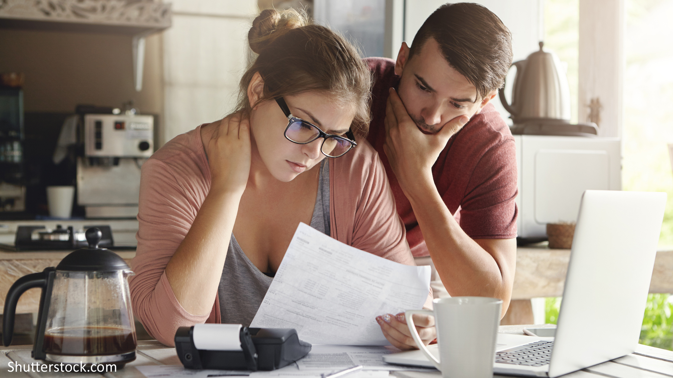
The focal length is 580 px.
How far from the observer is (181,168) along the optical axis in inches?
43.4

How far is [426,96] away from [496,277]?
1.33 ft

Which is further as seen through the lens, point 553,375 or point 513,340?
point 513,340

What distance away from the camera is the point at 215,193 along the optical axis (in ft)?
3.40

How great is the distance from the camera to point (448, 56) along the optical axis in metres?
1.17

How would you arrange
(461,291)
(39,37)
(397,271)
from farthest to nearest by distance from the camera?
(39,37), (461,291), (397,271)

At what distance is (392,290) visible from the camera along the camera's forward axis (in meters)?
0.97

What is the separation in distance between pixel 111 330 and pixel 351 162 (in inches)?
23.2

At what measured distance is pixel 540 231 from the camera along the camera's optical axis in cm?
207

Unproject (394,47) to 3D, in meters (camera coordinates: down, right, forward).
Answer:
(-0.52, 0.21, 2.12)

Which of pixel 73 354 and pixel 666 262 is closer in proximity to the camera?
pixel 73 354

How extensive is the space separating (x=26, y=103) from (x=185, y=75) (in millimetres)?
1056

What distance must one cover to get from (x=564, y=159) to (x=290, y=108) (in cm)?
132

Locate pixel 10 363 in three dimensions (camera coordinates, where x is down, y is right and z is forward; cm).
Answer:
(24, -45, 81)

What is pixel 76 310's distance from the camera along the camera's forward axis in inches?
30.1

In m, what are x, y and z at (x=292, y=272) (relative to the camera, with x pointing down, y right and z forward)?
(0.14, -0.07, 0.96)

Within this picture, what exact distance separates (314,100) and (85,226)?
240 cm

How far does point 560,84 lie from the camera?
2.08 meters

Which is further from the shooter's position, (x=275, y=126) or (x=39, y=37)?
(x=39, y=37)

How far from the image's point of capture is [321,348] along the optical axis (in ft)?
3.06

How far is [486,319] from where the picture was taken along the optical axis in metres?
0.69

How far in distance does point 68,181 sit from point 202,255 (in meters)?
3.12

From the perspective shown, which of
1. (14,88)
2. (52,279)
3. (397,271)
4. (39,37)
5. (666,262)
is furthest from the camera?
(39,37)
